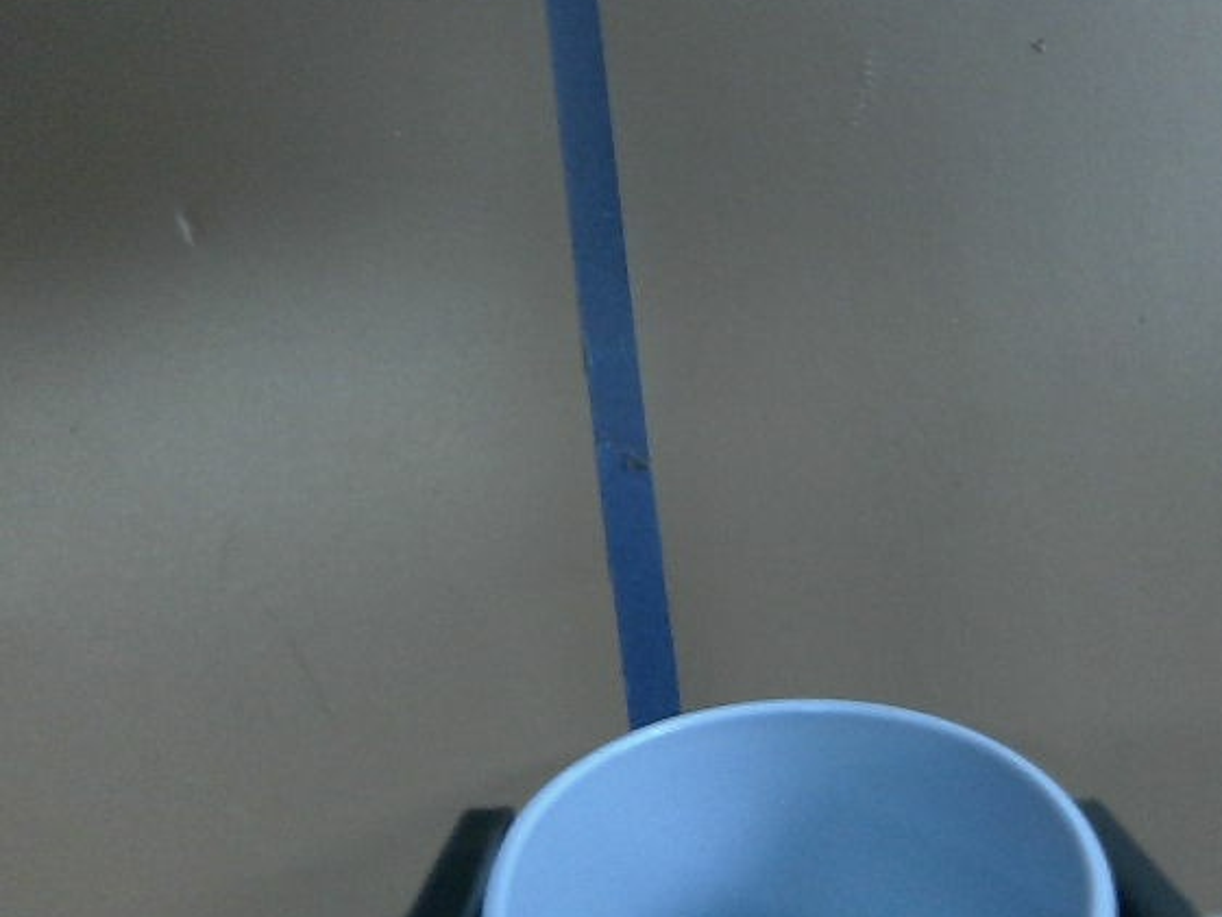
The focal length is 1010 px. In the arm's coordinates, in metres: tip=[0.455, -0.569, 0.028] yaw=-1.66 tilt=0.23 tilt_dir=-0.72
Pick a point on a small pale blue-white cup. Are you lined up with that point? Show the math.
Small pale blue-white cup: at (763, 848)
Going straight down, the gripper lands at: (776, 839)
Error right in the image: about -0.005 m
Error up in the image: about 0.004 m
Image right, in the arm's axes = (cos(yaw), sin(yaw)) = (cos(-1.66), sin(-1.66)) = (-0.089, -0.996)
Image up, in the arm's axes = (-sin(yaw), cos(yaw)) = (0.996, -0.089)
Move = error right * image right + error up * image up = -0.005 * (-0.089, -0.996) + 0.004 * (0.996, -0.089) = (0.004, 0.005) m
Target = tip + move = (0.455, -0.569) + (0.004, 0.005) = (0.459, -0.564) m
Length of the move = sqrt(0.004^2 + 0.005^2) = 0.006 m
Lined up (within 0.02 m)? 0.006 < 0.02, so yes
